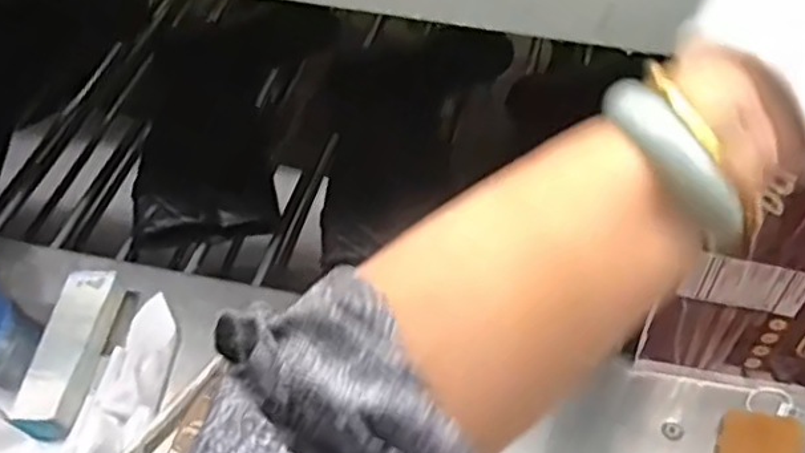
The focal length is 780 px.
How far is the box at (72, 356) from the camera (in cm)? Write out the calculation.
Endpoints: (105, 271), (33, 437)
Actual span ≈ 13.5 cm
Span in pixels = √((105 - 33)² + (437 - 271)²) = 181 px
Depth = focal length × actual span / span in pixels = 780 × 13.5 / 181 = 58.2 cm
